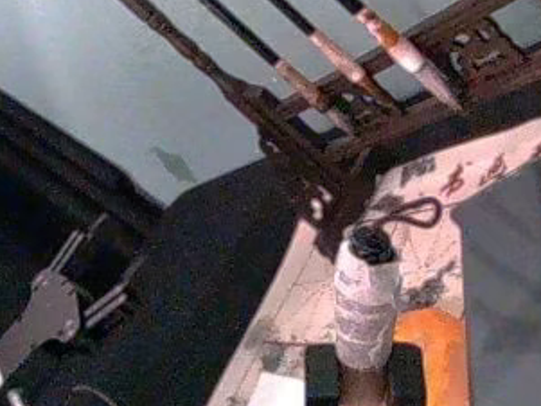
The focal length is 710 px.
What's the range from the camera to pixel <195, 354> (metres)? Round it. 0.62m
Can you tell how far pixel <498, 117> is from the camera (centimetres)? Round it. 45cm
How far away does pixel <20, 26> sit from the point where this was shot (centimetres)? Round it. 85cm
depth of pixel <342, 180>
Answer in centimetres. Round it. 51cm
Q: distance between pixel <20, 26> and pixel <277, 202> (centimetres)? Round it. 40cm
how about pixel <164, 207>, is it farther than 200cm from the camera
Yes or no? no
